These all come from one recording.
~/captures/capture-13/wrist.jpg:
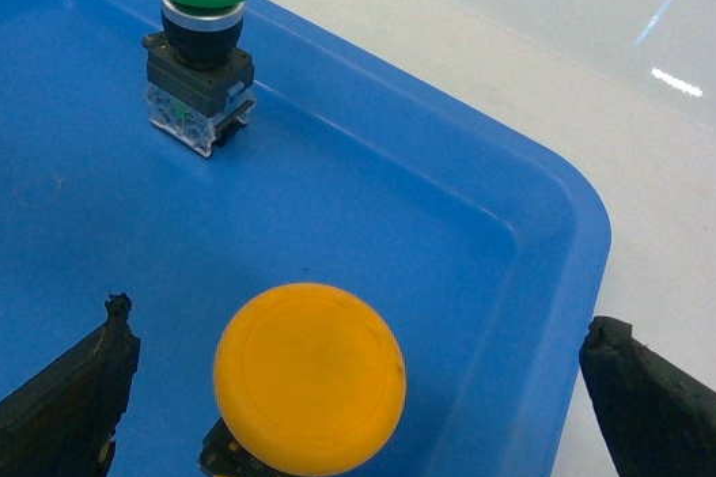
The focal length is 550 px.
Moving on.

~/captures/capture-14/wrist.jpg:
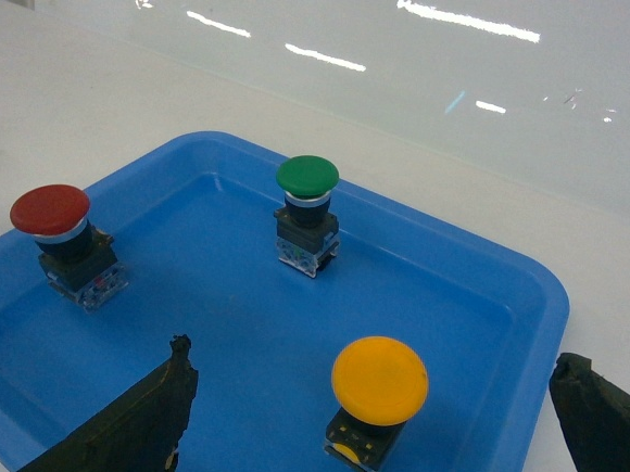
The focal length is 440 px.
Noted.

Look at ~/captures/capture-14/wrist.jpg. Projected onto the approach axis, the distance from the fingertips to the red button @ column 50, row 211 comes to 0.14 m.
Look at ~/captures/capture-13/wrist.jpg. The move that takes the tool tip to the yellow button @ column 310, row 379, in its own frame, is 0.01 m left, 0.01 m down and 0.00 m back.
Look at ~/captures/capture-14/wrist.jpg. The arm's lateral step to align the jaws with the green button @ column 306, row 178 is 0.03 m left.
